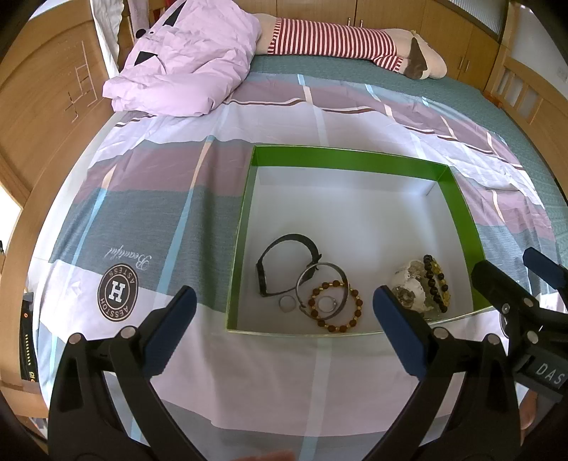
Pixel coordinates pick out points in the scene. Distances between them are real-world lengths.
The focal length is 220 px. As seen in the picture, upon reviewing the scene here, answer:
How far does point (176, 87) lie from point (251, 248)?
38.5 cm

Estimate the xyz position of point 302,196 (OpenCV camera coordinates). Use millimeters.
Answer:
(26, -40, 294)

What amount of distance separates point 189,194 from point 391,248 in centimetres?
28.9

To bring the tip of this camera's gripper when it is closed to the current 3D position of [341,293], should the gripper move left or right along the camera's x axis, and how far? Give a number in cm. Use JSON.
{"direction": "right", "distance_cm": 6.4}

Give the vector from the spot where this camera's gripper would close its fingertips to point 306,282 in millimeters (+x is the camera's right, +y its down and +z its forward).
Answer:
(26, 28, 105)

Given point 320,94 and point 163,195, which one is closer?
point 163,195

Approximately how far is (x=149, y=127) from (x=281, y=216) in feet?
1.326

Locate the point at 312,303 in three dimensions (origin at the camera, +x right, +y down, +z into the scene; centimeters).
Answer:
(3.1, 8.3, 22.2)

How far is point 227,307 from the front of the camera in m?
0.154

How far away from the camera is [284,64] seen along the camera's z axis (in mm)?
603

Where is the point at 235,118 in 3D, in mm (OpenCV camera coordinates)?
(-101, -223, 405)

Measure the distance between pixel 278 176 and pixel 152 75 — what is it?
427mm

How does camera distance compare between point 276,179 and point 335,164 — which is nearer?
point 335,164

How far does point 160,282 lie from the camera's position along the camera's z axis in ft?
0.761

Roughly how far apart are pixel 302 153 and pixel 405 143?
0.831 ft

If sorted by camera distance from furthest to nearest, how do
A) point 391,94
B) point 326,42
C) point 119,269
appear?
point 326,42 → point 391,94 → point 119,269

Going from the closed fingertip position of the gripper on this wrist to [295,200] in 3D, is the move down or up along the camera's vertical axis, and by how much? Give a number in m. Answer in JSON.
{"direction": "up", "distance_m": 0.069}

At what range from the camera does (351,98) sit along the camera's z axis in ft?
1.472

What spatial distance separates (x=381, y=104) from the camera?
44.8 centimetres

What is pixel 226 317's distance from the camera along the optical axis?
0.151 metres

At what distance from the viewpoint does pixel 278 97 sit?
447 millimetres

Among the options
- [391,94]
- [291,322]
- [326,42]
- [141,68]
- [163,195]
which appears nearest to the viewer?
[291,322]

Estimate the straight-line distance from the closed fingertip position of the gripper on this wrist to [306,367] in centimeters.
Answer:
12.6

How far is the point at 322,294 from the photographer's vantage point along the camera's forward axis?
228 millimetres

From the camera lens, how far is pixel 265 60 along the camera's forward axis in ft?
2.063

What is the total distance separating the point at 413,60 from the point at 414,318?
0.991 m

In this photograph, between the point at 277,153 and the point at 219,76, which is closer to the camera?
the point at 277,153
